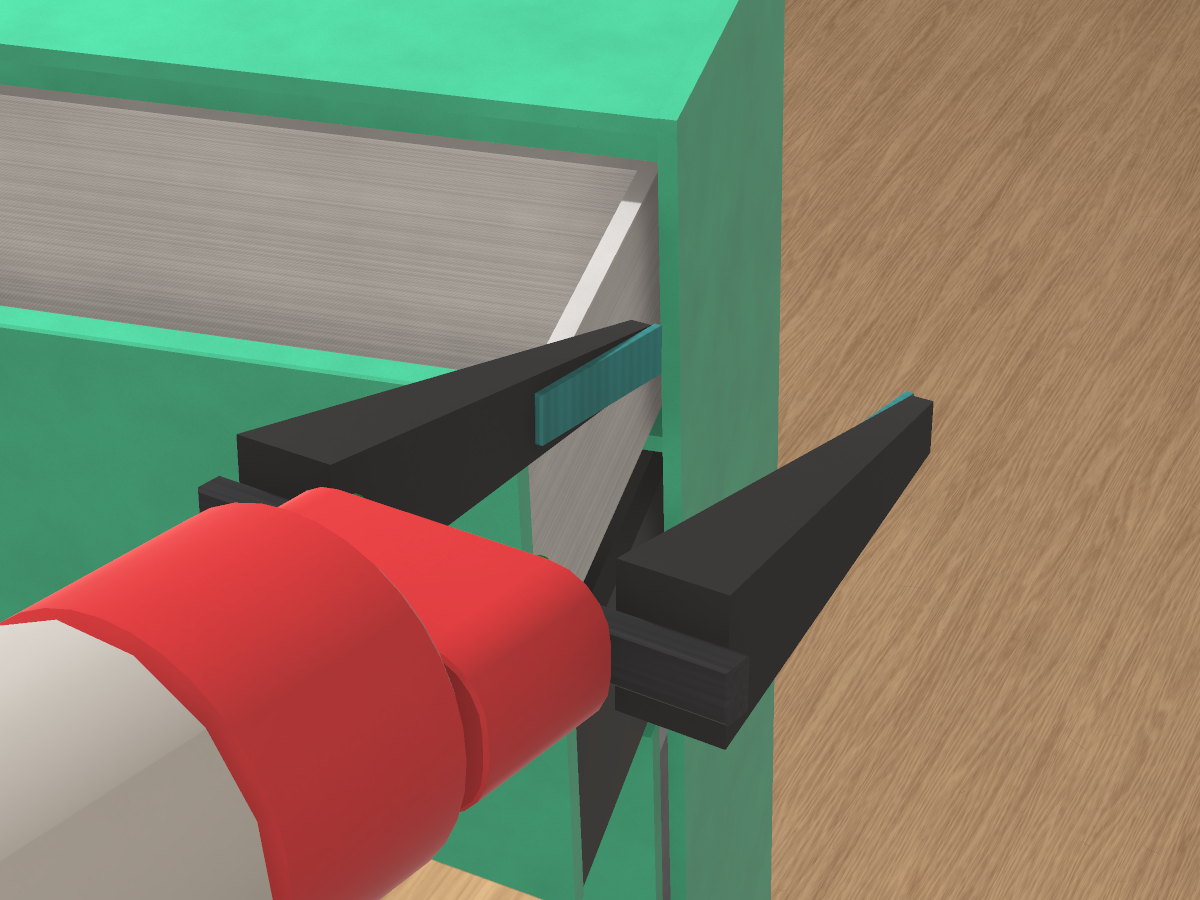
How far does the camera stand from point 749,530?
1.261 feet

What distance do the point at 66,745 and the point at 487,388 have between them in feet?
0.47

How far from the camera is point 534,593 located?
363 mm

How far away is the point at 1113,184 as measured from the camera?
2.36 metres

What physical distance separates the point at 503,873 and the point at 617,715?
83mm

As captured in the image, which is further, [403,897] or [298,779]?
[403,897]

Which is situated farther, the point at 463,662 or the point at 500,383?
the point at 500,383

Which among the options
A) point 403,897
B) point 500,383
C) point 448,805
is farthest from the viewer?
point 403,897

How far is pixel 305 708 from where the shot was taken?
0.33 meters

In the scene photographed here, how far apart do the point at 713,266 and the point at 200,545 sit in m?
0.75

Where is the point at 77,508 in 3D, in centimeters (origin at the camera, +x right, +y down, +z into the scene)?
(-18.7, 2.1, 93.5)

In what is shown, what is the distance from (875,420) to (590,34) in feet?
2.04

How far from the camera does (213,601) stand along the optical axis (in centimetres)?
32.9

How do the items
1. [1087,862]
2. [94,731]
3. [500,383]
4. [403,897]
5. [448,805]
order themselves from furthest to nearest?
1. [1087,862]
2. [403,897]
3. [500,383]
4. [448,805]
5. [94,731]

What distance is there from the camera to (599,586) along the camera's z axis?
1044 millimetres

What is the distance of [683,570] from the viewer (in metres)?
0.37

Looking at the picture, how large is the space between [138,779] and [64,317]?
61.1cm

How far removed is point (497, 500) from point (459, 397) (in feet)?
1.47

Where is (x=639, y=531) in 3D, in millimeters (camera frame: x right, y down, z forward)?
(16, 34, 1073)

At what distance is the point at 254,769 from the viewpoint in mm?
316

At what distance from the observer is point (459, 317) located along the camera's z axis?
42.56 inches

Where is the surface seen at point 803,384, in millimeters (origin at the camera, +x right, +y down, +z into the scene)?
(166, -53, 2124)
